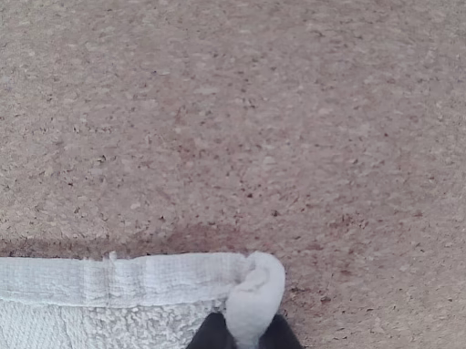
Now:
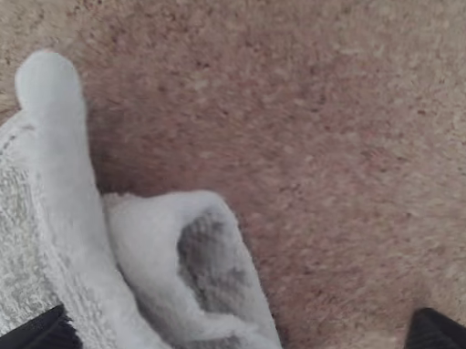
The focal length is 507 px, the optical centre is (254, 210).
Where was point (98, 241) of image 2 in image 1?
out of view
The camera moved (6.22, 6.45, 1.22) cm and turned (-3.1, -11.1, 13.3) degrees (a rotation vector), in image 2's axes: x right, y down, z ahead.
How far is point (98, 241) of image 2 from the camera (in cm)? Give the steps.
Match in image 1: out of view, so can't triangulate
Estimated depth ~ 8.7 cm
